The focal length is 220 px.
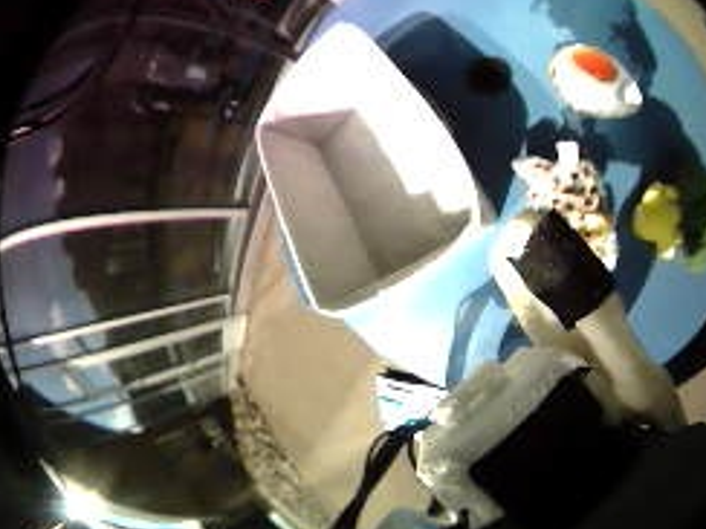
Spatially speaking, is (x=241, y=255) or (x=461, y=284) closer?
(x=461, y=284)

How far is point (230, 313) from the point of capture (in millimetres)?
2502

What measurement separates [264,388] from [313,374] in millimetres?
1524

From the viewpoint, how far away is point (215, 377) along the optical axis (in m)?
3.307

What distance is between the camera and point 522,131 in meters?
0.213

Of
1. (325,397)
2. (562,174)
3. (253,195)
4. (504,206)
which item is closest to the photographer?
(562,174)

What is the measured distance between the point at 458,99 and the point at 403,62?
14.6 cm

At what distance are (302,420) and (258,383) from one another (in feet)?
3.305

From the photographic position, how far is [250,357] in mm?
2960

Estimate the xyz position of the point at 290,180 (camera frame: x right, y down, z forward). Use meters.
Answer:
(-0.106, -0.137, 0.347)

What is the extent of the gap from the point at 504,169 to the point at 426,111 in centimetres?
17.2

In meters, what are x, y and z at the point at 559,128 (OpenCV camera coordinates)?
(0.269, -0.185, 0.177)

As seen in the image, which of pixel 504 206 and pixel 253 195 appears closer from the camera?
pixel 504 206

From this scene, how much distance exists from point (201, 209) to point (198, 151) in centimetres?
59.6

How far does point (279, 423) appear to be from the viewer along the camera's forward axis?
2917mm

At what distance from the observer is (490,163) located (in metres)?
0.253

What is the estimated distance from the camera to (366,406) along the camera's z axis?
62.88 inches

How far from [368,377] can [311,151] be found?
1.544 meters

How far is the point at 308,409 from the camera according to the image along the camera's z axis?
7.183ft

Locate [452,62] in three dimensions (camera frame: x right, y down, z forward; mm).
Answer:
(149, -335, 246)

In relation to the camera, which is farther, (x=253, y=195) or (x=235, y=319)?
(x=235, y=319)

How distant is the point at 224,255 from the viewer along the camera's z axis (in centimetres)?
217.2

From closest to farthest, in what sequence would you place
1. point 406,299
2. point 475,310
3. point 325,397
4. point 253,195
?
point 475,310 → point 406,299 → point 253,195 → point 325,397
